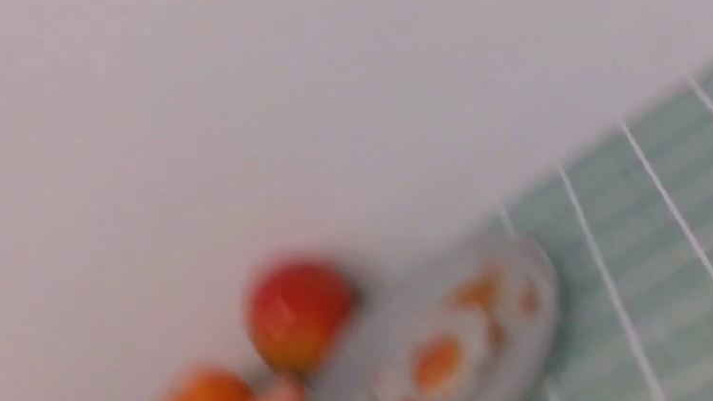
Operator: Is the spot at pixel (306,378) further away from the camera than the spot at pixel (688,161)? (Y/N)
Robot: Y.
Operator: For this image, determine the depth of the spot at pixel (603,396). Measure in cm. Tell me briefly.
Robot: It's 39.5 cm away.
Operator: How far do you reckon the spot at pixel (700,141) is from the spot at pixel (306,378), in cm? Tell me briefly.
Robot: ~29.4 cm
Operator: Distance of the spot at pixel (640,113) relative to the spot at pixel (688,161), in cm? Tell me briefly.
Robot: 8.4 cm or so.
